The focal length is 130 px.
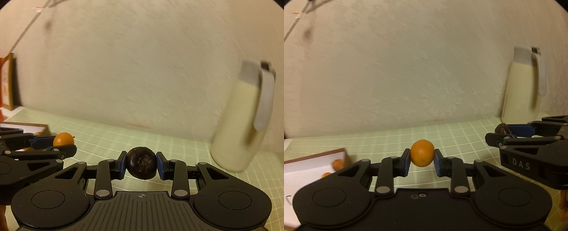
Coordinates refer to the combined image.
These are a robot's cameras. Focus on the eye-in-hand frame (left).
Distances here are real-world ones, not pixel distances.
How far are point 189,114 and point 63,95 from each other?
0.480 meters

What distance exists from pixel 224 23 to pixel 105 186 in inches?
17.06

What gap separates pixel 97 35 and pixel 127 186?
0.426 m

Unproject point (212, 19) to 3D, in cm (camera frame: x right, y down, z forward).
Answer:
(19.4, -28.5, 24.1)

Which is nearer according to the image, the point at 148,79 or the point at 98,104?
the point at 148,79

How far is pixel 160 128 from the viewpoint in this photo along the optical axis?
1.424 feet

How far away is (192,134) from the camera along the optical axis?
416 millimetres

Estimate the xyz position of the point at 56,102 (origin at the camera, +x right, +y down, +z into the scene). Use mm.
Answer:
(-376, -91, 493)

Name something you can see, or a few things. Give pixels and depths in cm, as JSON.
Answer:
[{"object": "dark round fruit", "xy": [141, 162], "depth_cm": 12.4}]

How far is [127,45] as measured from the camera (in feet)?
1.106

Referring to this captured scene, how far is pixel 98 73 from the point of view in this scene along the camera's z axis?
395 millimetres

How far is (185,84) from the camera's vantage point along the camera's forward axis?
1.159ft

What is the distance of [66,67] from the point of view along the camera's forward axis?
1.344 ft

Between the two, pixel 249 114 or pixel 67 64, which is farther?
pixel 67 64

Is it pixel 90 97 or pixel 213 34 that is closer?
pixel 213 34

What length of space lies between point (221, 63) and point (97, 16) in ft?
1.319

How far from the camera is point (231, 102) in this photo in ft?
0.852

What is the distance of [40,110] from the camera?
54.5 centimetres
